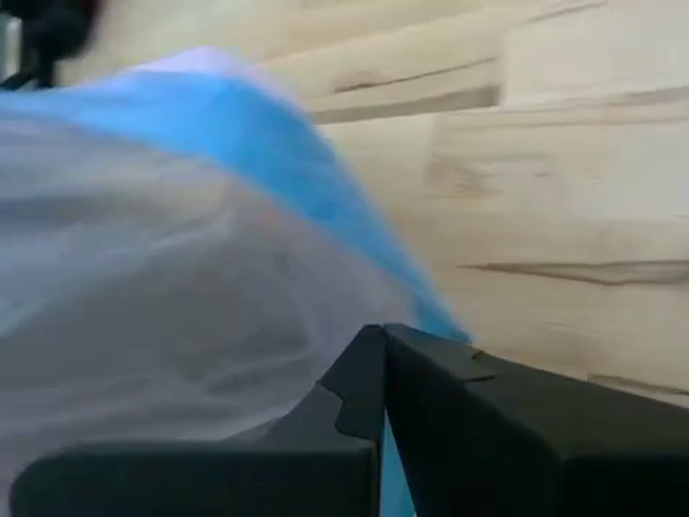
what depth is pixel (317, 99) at The depth of pixel (317, 99) is 0.270 metres.
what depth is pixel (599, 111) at The depth of pixel (599, 111) is 0.176 metres.
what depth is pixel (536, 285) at The depth of pixel (536, 285) is 0.189 metres.
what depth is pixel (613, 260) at The depth of pixel (613, 260) is 0.171 metres.
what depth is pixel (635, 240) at The depth of pixel (635, 240) is 0.167 metres.
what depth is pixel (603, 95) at The depth of pixel (603, 95) is 0.175 metres.
